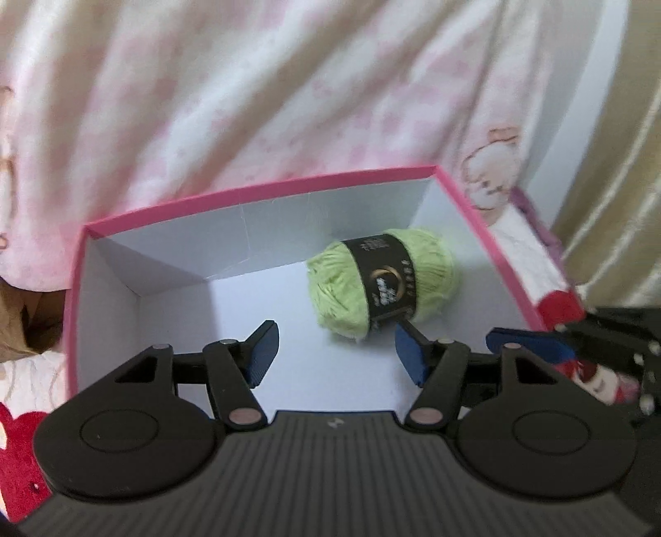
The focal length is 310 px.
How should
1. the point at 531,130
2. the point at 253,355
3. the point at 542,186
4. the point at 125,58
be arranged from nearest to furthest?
the point at 253,355
the point at 125,58
the point at 531,130
the point at 542,186

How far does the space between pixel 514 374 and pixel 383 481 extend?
0.165 ft

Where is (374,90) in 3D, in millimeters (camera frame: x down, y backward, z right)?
(-146, -229, 34)

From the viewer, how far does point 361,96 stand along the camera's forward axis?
0.229 metres

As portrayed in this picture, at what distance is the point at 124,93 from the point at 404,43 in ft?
0.708

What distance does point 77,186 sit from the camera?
0.548 feet

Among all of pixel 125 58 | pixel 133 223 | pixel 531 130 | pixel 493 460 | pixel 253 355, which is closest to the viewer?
pixel 493 460

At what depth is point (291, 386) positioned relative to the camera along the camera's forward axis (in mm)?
249

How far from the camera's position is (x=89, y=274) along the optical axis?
199 millimetres

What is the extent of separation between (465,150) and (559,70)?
0.511 meters

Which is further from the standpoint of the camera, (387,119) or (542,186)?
(542,186)

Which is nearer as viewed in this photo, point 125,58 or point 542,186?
point 125,58

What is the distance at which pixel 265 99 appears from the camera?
20.0 cm

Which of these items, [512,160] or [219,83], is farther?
[512,160]

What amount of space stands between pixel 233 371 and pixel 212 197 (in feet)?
0.570

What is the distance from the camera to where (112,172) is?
0.180 metres

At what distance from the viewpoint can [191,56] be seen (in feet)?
0.529

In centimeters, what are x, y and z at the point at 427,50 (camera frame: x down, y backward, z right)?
(-17.4, -19.9, 7.6)

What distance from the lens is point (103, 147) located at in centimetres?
16.5

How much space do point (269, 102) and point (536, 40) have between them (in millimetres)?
265

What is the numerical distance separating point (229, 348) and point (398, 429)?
65 millimetres

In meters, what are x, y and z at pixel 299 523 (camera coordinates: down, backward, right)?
(0.041, -0.036, -0.005)

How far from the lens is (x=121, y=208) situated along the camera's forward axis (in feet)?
0.651
